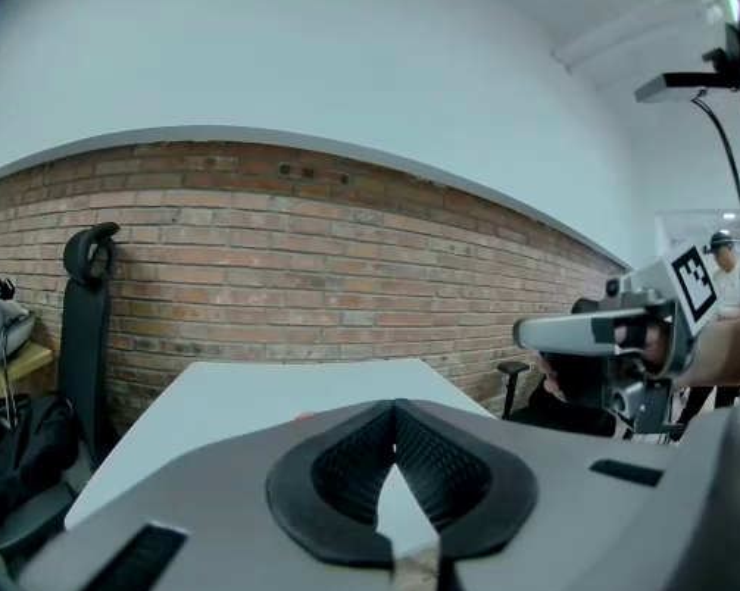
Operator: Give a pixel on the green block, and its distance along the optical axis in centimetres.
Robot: not in frame
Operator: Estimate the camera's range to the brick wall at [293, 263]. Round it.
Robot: 69 cm
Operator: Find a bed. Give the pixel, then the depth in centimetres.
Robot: not in this picture
